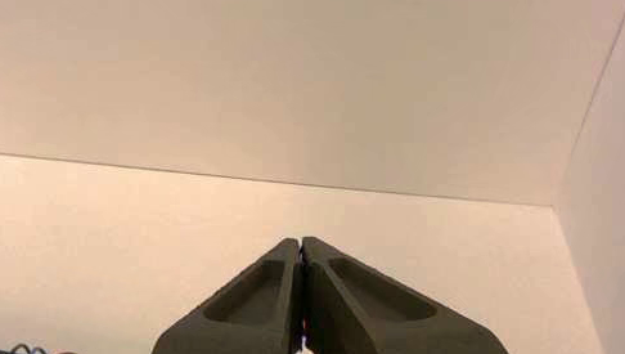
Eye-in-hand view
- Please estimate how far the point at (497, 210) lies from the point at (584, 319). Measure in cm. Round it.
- 17cm.
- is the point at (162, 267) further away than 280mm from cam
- Yes.
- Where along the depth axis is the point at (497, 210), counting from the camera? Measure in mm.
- 734mm.
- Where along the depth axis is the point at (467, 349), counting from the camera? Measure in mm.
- 80mm.
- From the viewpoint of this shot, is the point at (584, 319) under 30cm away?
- No.
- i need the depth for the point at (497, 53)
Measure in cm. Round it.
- 62cm.
